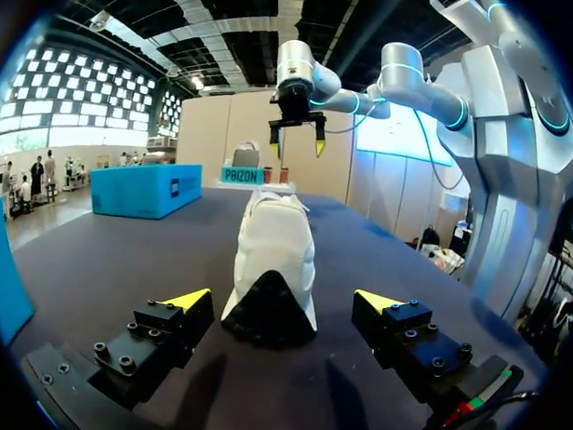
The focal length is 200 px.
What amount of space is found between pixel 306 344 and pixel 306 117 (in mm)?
443

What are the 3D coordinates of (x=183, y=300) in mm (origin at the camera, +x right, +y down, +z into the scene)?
(-50, 41, 80)

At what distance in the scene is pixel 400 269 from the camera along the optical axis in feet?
1.01

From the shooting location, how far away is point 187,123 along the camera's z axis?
228.2 centimetres

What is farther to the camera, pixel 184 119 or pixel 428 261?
pixel 184 119

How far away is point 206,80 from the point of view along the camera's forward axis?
577.5 centimetres

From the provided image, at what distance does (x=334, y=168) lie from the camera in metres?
2.19

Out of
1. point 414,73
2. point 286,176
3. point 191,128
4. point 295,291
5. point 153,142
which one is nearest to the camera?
point 295,291

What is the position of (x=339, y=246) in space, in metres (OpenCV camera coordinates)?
(0.112, 0.066, 0.404)

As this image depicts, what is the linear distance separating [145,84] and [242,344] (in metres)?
8.54

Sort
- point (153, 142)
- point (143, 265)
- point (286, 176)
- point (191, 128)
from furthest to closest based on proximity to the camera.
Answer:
point (153, 142), point (191, 128), point (286, 176), point (143, 265)

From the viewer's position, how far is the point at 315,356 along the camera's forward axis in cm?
13.9

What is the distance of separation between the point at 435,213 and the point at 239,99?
10.528ft

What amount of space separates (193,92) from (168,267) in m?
8.66

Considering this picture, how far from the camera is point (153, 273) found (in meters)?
0.22

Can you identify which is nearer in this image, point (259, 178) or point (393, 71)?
point (393, 71)

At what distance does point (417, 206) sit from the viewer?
2.31m

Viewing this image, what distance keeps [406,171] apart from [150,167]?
2.68m

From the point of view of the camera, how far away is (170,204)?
502mm

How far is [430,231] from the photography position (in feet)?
6.84

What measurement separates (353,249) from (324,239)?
73mm

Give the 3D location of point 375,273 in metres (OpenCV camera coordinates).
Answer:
(0.148, 0.096, 0.295)

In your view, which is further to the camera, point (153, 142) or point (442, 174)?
point (153, 142)
